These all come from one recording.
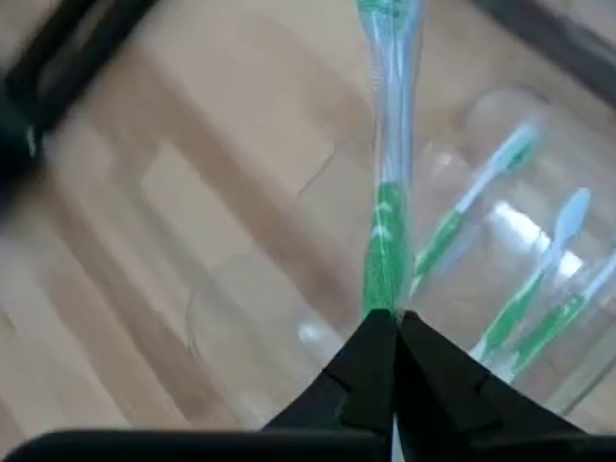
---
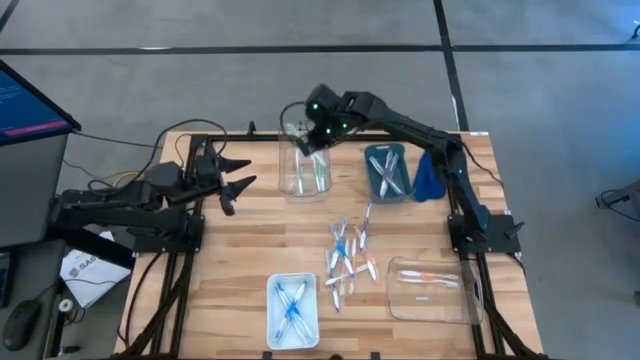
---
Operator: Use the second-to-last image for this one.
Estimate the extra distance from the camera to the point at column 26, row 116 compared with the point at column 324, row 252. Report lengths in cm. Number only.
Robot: 11
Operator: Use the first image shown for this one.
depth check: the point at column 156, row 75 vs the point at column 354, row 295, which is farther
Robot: point at column 156, row 75
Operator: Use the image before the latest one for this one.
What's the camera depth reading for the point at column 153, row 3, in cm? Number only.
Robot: 45
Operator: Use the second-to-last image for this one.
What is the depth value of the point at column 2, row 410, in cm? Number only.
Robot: 45
